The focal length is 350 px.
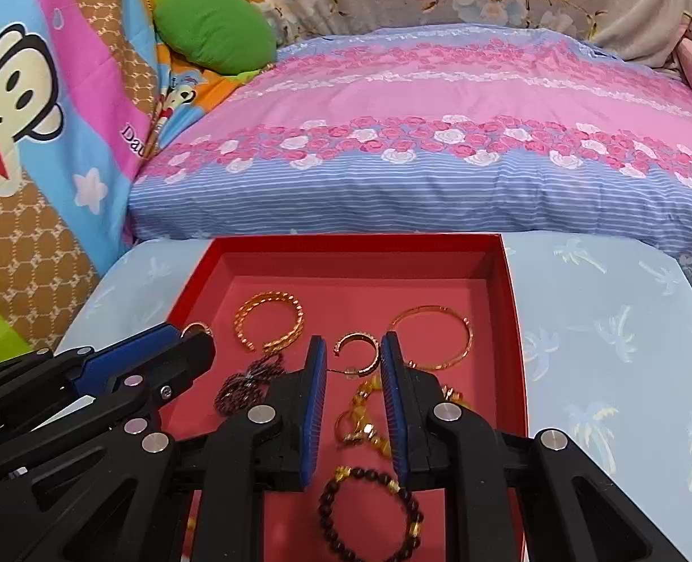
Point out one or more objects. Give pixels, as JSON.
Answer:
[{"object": "dark bead bracelet", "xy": [370, 526]}]

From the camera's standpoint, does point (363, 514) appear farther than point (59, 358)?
Yes

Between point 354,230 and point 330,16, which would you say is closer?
point 354,230

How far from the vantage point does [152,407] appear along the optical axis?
93 mm

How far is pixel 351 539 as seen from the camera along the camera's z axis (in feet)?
0.526

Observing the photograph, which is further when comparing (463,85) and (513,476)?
(463,85)

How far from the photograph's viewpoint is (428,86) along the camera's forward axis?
1.676ft

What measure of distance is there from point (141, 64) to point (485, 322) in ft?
2.239

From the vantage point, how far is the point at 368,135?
40.6cm

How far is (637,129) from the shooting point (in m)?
0.354

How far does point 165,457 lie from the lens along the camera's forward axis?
6.2cm

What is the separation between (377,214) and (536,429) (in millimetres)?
257

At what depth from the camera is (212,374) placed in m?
0.255

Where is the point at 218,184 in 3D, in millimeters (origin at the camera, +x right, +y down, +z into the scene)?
(-153, -114, 390)

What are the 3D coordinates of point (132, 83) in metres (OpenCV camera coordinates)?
(-0.375, -0.334, 0.453)

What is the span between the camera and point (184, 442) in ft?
0.238

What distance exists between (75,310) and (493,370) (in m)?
0.452

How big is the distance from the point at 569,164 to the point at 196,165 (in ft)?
1.537
